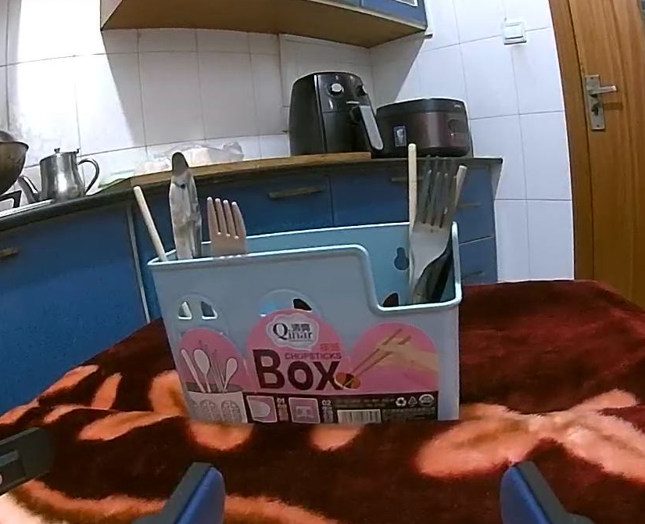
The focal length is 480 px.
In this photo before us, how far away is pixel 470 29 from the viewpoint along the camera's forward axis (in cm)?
152.2

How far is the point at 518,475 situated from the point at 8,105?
1345 millimetres

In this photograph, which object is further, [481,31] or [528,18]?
[481,31]

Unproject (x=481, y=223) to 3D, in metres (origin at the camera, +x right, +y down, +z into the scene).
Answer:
(0.521, -0.139, 1.534)

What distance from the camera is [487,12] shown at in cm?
146.1

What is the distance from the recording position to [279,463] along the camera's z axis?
234 millimetres

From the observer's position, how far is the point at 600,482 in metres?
0.17

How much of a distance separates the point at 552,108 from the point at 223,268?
1.45 metres

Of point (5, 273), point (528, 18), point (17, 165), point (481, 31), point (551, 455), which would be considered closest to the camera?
point (551, 455)

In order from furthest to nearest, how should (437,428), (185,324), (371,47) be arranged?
1. (371,47)
2. (185,324)
3. (437,428)

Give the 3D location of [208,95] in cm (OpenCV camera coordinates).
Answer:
(-35.5, -52.4, 140.7)

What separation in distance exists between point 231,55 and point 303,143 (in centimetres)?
41.3

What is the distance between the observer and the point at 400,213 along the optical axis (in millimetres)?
1252

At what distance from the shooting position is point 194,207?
33.0cm

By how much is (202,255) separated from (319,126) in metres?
1.07

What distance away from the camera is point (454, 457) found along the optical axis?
8.48 inches

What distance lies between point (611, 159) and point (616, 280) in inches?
15.16

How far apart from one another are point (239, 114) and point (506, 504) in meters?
1.52

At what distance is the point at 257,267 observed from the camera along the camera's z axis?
0.877 ft

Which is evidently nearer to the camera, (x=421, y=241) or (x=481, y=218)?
(x=421, y=241)

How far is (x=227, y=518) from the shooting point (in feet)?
0.63

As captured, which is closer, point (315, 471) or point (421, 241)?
point (315, 471)

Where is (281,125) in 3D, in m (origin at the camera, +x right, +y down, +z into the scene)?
(-0.144, -0.468, 1.594)
